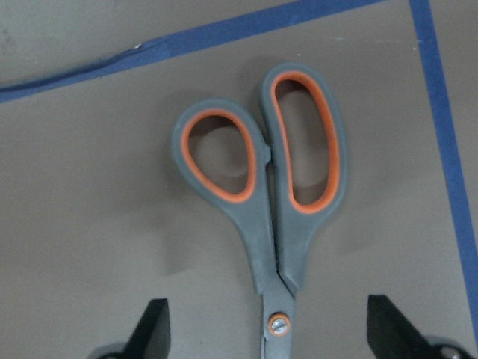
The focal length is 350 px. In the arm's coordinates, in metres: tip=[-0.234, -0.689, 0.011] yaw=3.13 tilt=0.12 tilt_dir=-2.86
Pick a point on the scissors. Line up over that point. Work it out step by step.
Scissors: pixel (265, 232)
Going straight down, the gripper lands at: (264, 302)
Offset right in the image ≈ 0.000 m
Offset up in the image ≈ 0.035 m
Image right, in the arm's axes = (cos(yaw), sin(yaw)) = (cos(3.13), sin(3.13)) = (-1.000, 0.012)
Image up, in the arm's axes = (-sin(yaw), cos(yaw)) = (-0.012, -1.000)
Move = offset right * image right + offset up * image up = 0.000 * (-1.000, 0.012) + 0.035 * (-0.012, -1.000) = (0.000, -0.035) m
Goal = tip + move = (-0.234, -0.689) + (0.000, -0.035) = (-0.234, -0.724) m
Distance to move = sqrt(0.000^2 + (-0.035)^2) = 0.035 m
Lined up before moving (within 0.02 m)? 0.035 >= 0.02, so no
